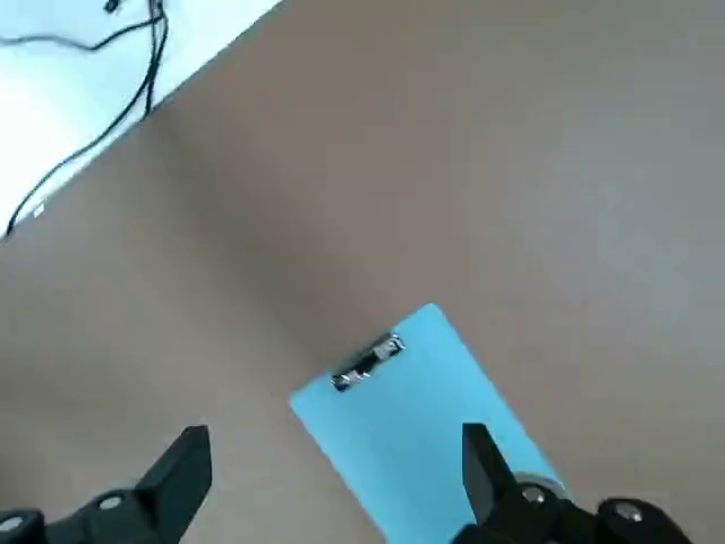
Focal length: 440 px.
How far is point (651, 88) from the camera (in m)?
0.500
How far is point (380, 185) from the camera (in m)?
0.527
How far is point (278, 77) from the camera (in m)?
0.526
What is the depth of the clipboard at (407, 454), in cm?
55.6
